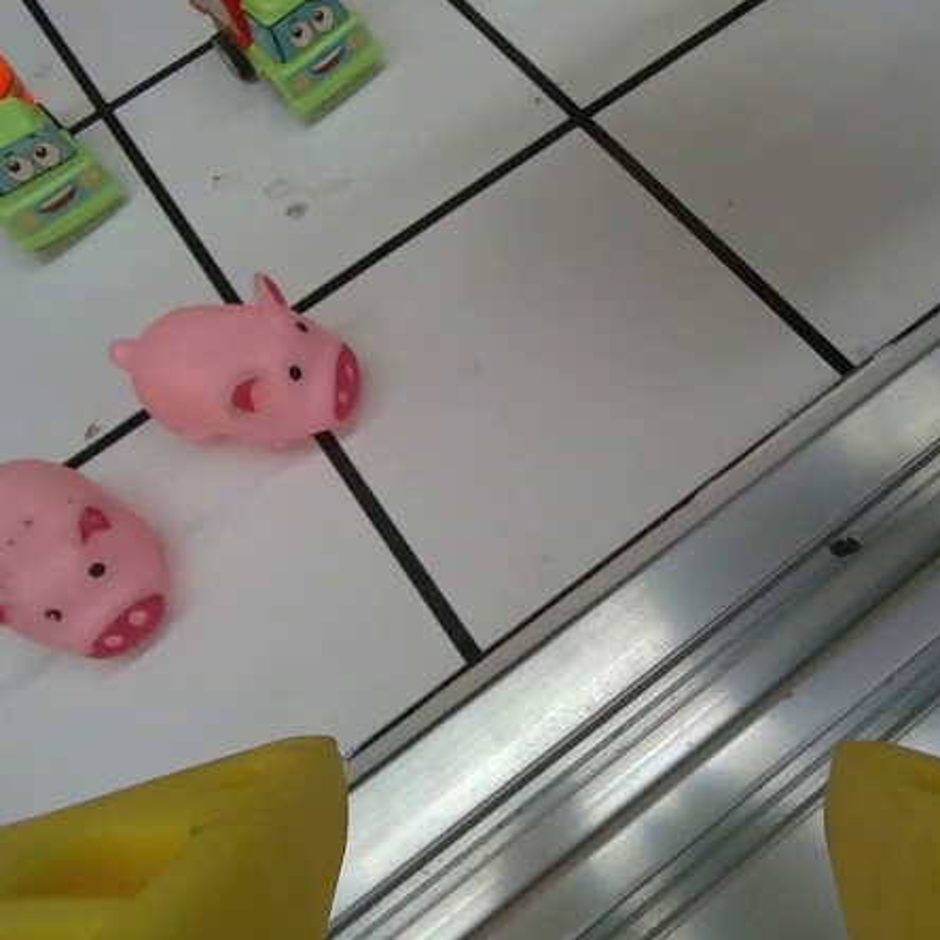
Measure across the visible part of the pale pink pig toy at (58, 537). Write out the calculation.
Real size ≈ 3.7 cm
Opposite edges: (48, 646), (65, 469)
Size in pixels = √((65 − 48)² + (646 − 469)²) = 178 px
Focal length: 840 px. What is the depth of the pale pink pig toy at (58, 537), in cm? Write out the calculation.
Depth = focal length × real size / size in pixels = 840 × 3.7 / 178 = 17.5 cm
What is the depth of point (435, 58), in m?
0.23
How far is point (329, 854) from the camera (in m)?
0.09
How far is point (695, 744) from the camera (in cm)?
15.2
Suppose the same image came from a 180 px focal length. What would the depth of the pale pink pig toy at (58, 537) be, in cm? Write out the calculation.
Depth = focal length × real size / size in pixels = 180 × 3.7 / 178 = 3.7 cm
